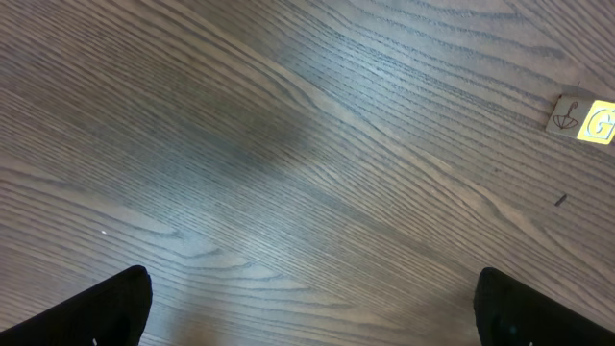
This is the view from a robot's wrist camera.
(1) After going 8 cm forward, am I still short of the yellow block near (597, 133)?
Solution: yes
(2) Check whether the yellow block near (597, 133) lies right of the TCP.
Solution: yes
